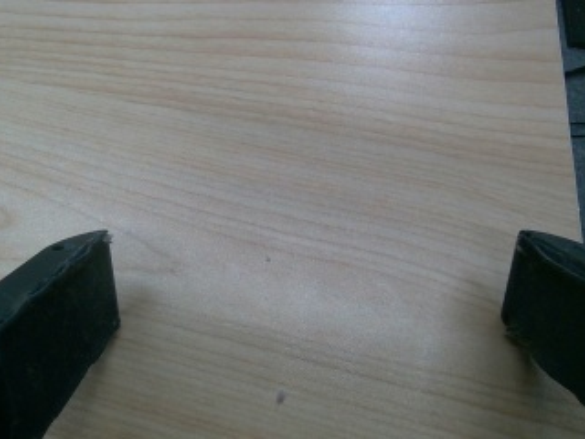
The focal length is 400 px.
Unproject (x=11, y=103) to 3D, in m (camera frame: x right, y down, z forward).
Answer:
(-0.092, -0.038, 0.125)

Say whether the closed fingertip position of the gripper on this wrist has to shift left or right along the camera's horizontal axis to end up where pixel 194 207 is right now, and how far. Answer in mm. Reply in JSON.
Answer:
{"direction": "left", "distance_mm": 31}

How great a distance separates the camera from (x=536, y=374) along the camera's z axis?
9.3 cm

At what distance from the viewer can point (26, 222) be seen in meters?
0.107

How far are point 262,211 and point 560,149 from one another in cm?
9.2

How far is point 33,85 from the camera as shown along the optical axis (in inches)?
5.07

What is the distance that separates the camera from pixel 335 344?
9.5 centimetres

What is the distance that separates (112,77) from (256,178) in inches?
2.52

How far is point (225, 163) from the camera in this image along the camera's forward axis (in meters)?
0.117

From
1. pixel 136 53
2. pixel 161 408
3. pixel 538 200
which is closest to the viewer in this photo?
pixel 161 408

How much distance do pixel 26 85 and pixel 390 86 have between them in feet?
0.399

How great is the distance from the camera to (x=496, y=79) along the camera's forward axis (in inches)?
5.31

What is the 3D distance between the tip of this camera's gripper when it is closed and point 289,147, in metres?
0.030

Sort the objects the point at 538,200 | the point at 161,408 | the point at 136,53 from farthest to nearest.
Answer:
the point at 136,53
the point at 538,200
the point at 161,408

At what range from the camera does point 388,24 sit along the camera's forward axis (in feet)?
0.478

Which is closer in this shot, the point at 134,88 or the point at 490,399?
the point at 490,399

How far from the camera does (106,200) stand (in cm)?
11.1

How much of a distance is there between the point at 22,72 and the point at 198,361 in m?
0.116

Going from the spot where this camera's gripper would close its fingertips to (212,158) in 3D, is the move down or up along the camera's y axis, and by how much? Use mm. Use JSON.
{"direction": "up", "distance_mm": 25}

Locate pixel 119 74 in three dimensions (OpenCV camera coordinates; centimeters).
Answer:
(-5.9, -4.9, 13.2)

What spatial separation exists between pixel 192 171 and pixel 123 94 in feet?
0.130

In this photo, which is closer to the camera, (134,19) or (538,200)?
(538,200)

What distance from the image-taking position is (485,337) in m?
0.097

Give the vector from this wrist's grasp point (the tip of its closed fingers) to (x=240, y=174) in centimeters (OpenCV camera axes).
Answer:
(-1.9, -1.9, 0.3)

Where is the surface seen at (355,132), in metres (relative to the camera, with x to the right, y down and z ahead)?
(0.019, -0.027, 0.123)

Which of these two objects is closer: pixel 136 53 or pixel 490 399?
pixel 490 399
